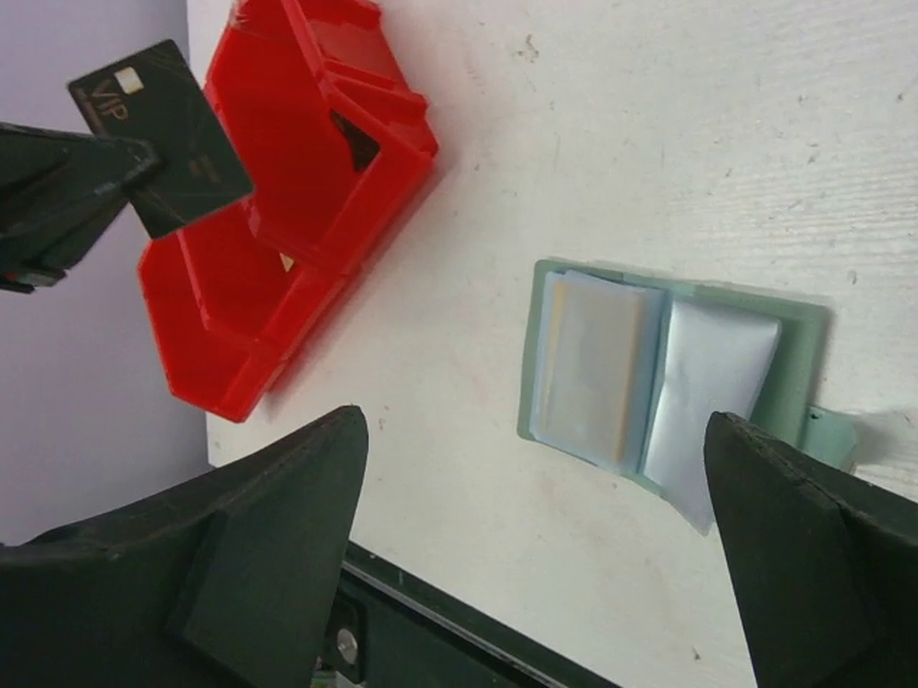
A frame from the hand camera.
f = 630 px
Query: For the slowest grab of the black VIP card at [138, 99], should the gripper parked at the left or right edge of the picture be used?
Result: right
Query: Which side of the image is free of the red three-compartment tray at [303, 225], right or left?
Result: right
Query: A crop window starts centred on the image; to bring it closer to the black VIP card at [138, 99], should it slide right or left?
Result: left
